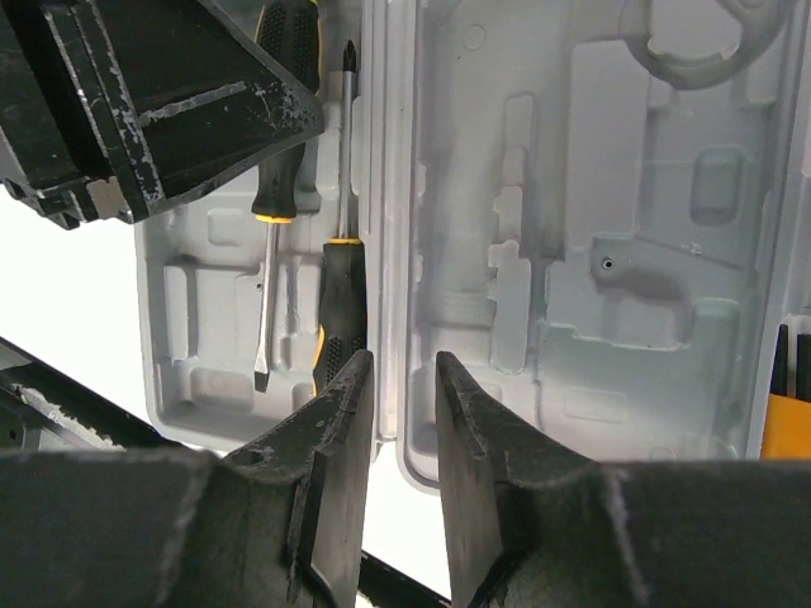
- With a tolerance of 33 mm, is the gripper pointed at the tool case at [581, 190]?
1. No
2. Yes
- 1
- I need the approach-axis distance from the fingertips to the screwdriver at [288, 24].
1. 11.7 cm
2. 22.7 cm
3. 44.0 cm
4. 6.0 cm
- 1
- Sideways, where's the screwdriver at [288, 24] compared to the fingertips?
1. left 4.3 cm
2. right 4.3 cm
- 1
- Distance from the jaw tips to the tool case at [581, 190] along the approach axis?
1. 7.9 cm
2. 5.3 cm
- 2
